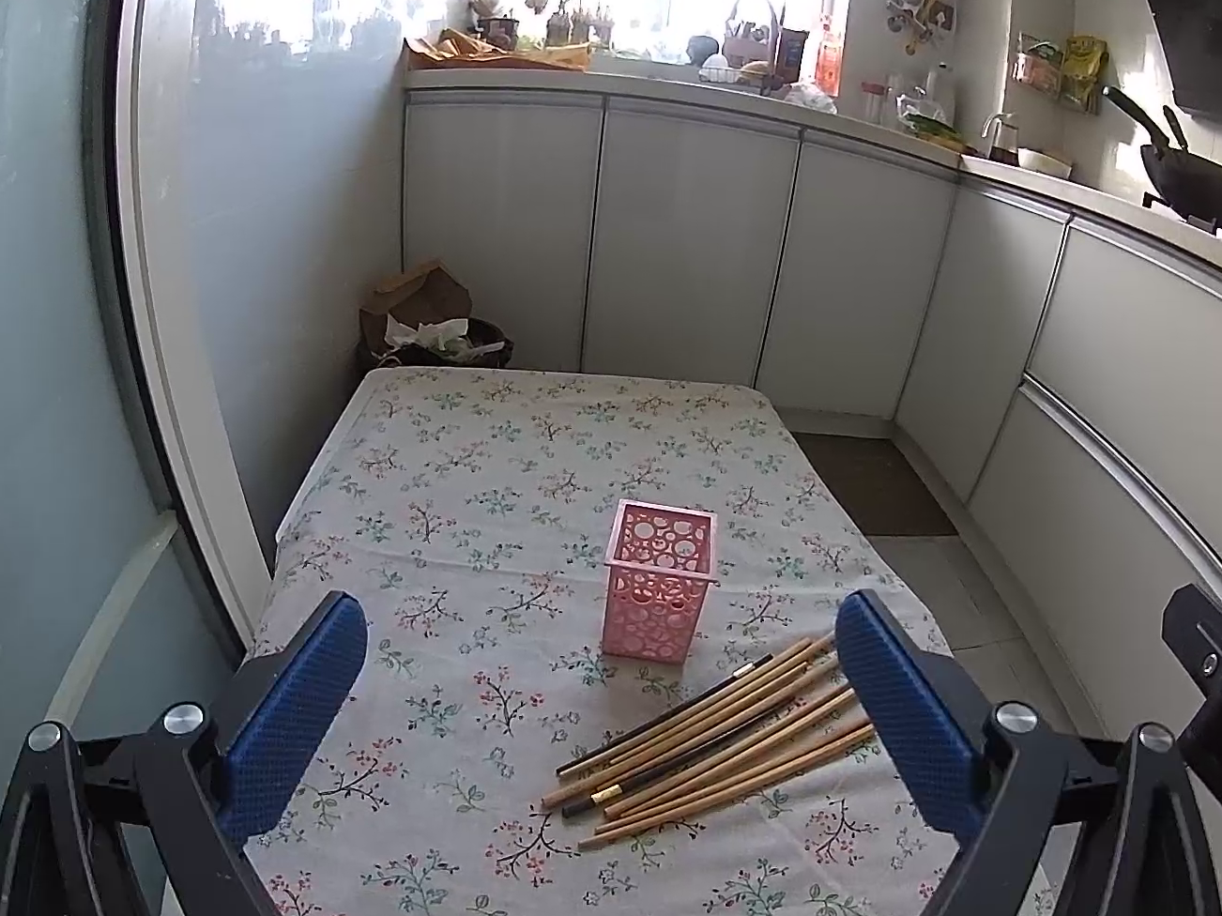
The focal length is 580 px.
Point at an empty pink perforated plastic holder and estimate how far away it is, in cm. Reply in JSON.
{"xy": [660, 578], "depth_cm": 37.8}
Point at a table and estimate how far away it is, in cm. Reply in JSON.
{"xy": [510, 441], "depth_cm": 67.2}
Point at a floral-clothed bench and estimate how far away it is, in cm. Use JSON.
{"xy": [454, 480], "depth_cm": 59.7}
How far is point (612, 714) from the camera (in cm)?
38.1
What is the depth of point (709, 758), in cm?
34.9
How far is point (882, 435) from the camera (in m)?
1.376
